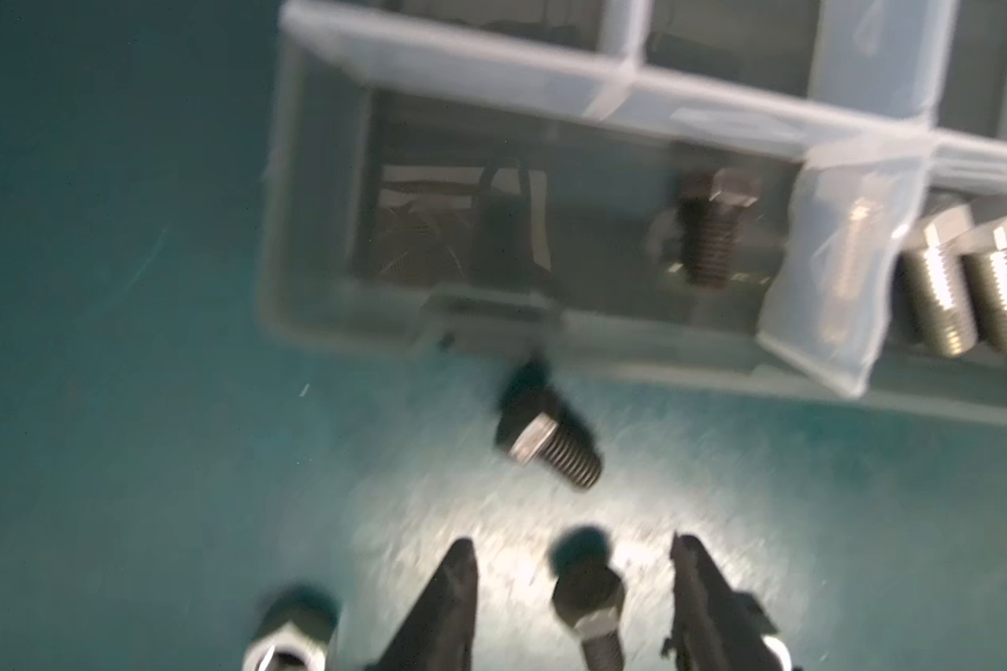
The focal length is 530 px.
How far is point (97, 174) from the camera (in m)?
0.156
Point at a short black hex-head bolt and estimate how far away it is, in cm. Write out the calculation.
Location: (589, 590)
Edges: (571, 565), (625, 661)
Size in pixels = sqrt((625 - 571)^2 + (661 - 565)^2) = 110 px
Physical size: about 3.4 cm
Depth = focal length * physical size / size in pixels = 530 * 3.4 / 110 = 16.4 cm
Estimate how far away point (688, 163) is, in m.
0.173
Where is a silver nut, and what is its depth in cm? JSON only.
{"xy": [284, 665], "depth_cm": 16.9}
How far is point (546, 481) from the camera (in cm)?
18.0
